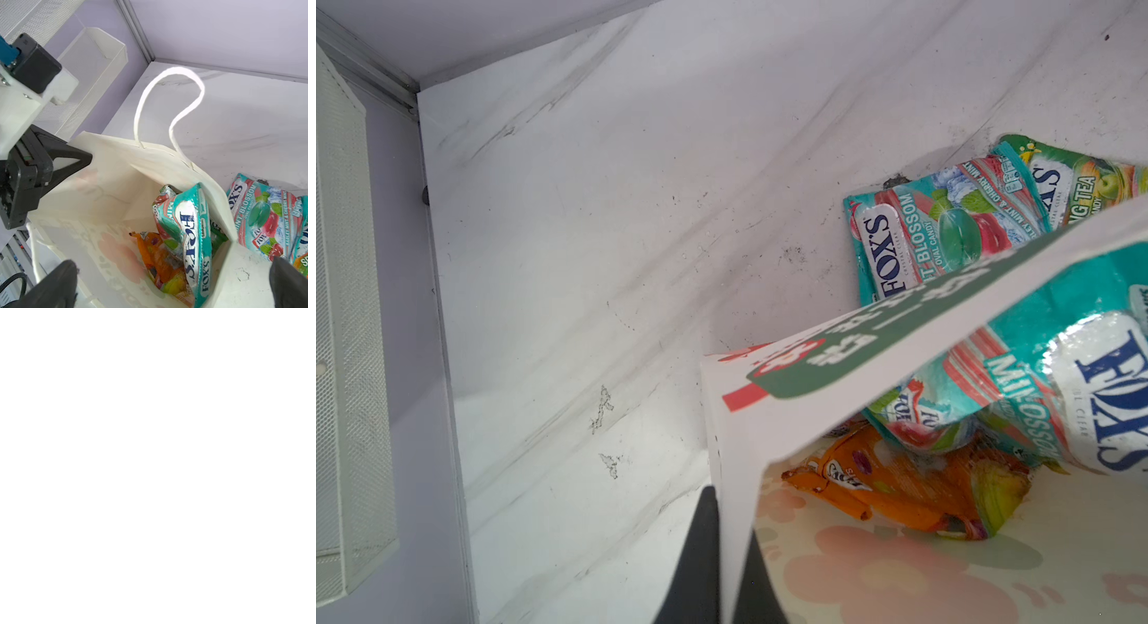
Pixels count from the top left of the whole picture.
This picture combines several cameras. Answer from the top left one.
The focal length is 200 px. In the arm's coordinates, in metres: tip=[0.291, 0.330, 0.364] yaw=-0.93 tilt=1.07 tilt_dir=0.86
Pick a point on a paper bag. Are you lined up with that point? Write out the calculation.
Paper bag: pixel (110, 191)
Going straight down, the gripper lands at: (238, 283)
Gap right in the image ≈ -0.163 m
Gap up in the image ≈ 0.120 m
Image right, in the arm's axes = (cos(yaw), sin(yaw)) = (cos(-0.93), sin(-0.93)) = (0.598, -0.802)
Image up, in the arm's axes = (-sin(yaw), cos(yaw)) = (0.802, 0.598)
Move = gap right · image right + gap up · image up = -0.163 · (0.598, -0.802) + 0.120 · (0.802, 0.598) = (-0.001, 0.202) m
Goal = tip + move = (0.291, 0.330) + (-0.001, 0.202) = (0.290, 0.532) m
Length of the move = √((-0.001)² + 0.202²) = 0.202 m
Lined up (within 0.02 m)? 0.202 ≥ 0.02, so no
